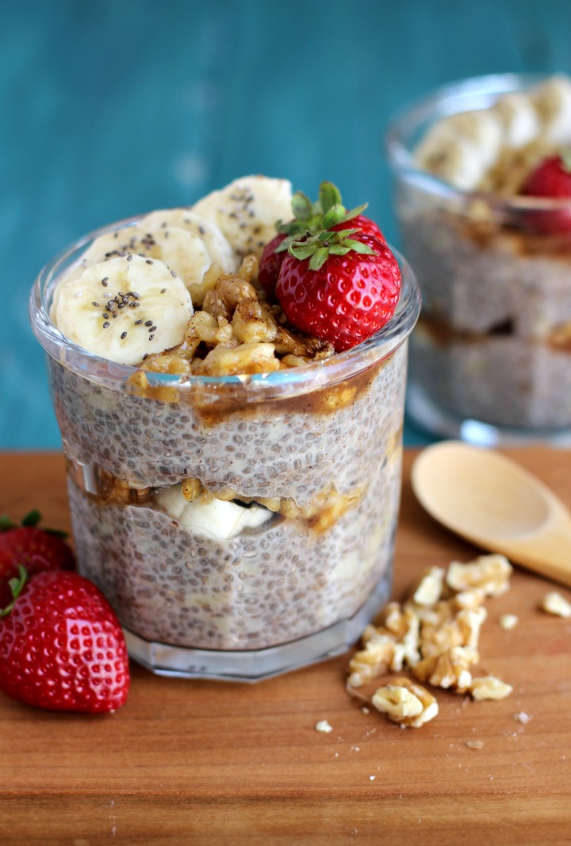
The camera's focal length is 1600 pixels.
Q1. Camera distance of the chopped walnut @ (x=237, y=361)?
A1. 35.2 centimetres

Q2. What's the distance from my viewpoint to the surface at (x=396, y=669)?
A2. 40.7 centimetres

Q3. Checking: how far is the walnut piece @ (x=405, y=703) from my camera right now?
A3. 38.7 centimetres

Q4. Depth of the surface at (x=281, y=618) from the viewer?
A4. 39.5 centimetres

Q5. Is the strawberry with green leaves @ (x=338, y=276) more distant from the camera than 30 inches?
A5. nope

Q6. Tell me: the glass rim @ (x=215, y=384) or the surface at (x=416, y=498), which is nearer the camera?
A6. the glass rim @ (x=215, y=384)

